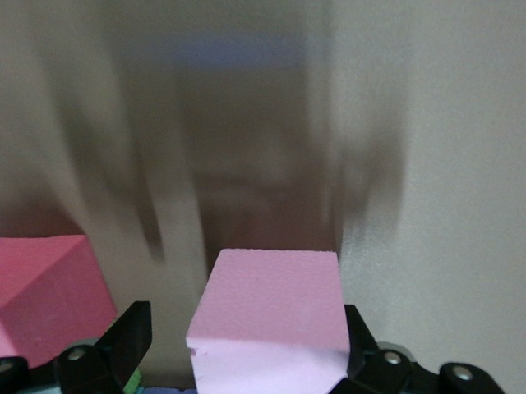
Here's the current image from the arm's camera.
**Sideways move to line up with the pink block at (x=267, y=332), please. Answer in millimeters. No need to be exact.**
11mm to the right

